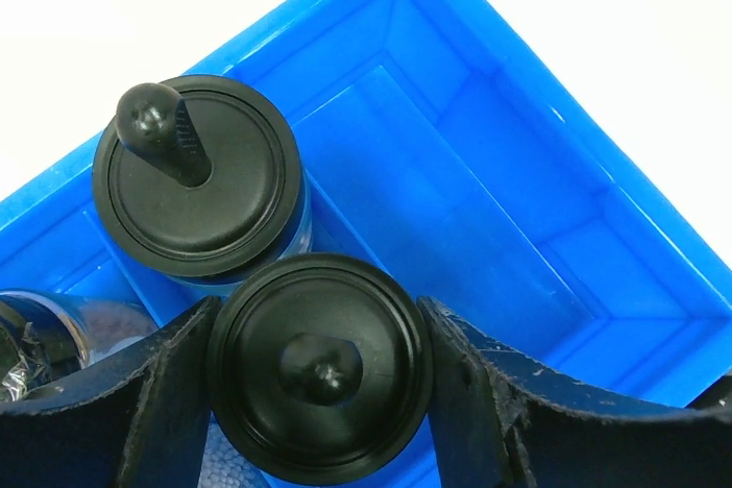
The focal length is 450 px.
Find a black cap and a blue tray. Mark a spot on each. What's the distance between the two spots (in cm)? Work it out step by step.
Black cap: at (319, 348), depth ≈ 10.4 cm
Blue tray: at (479, 192), depth ≈ 24.3 cm
Gap in the image plane ≈ 10.2 cm
Depth gap = 24.3 − 10.4 = 13.9 cm
Total distance = √(gap in the image plane² + depth gap²) = √(10.2² + 13.9²) = 17.2 cm
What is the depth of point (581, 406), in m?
0.064
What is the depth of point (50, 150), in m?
0.254
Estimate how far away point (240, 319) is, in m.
0.114
